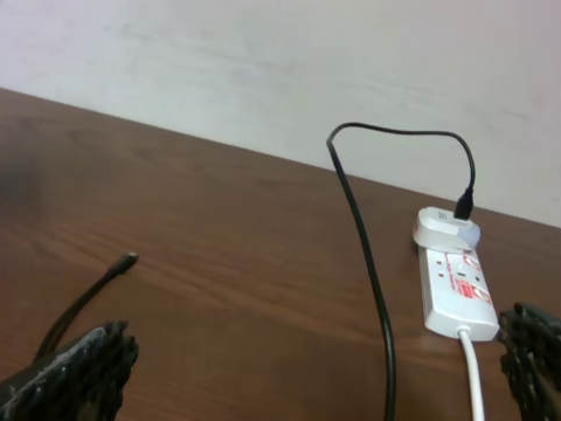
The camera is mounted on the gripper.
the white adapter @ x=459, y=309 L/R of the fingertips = Right
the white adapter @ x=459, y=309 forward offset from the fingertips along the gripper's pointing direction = 0.20 m
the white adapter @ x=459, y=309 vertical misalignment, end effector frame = Down by 0.15 m
